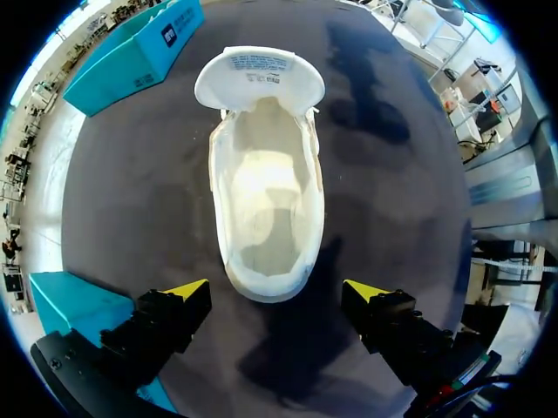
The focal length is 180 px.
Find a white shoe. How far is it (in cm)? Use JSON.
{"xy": [247, 80], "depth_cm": 9.5}
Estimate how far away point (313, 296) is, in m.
0.21
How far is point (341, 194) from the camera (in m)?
0.23
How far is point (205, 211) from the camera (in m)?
0.22
